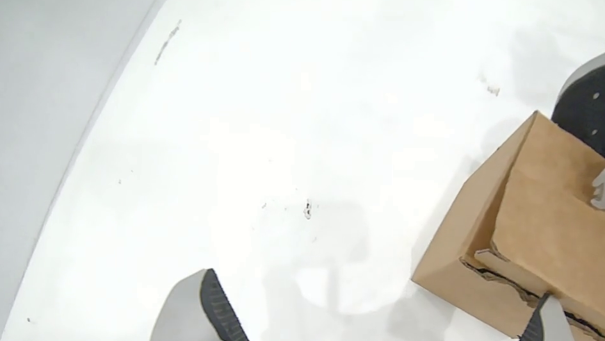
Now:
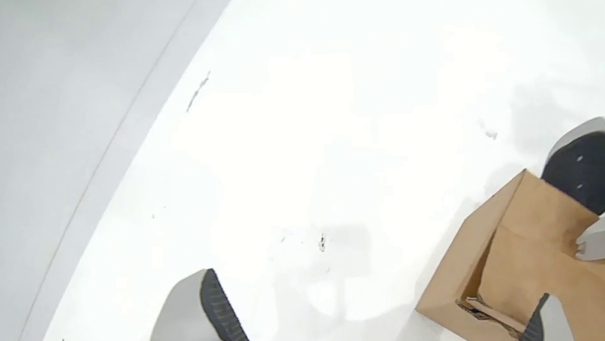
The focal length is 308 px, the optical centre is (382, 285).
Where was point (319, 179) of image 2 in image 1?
[303, 139]
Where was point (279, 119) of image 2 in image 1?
[258, 71]
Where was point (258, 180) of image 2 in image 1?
[236, 140]
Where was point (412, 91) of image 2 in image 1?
[406, 41]
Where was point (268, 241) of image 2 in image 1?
[248, 208]
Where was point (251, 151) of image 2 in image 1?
[227, 107]
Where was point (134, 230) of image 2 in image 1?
[99, 197]
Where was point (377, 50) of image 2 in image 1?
out of view
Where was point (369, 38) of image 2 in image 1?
out of view
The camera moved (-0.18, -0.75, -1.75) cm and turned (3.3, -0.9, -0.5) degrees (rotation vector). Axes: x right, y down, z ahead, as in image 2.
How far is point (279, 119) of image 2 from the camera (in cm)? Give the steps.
In image 1: (258, 71)
Lens distortion: too large to triangulate
Depth: about 22.4 cm
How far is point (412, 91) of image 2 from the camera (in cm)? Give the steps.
In image 1: (406, 41)
Lens distortion: too large to triangulate
Depth: about 23.8 cm
